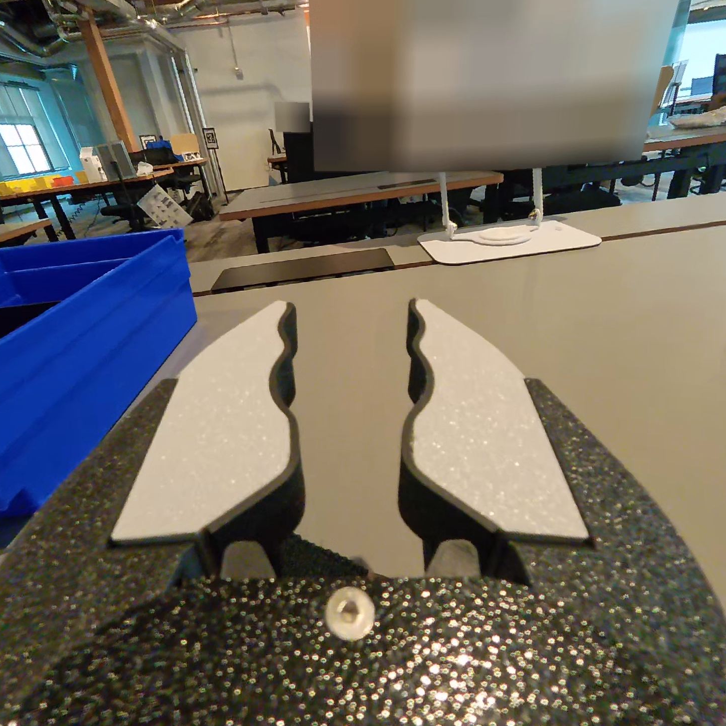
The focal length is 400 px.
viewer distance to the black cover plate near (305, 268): 57.8 cm.
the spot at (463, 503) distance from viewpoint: 6.9 cm.
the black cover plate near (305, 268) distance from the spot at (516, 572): 55.4 cm.
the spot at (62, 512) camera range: 6.5 cm.
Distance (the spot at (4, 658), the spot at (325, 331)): 35.7 cm.
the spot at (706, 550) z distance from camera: 18.1 cm.
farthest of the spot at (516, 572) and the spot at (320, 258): The spot at (320, 258).
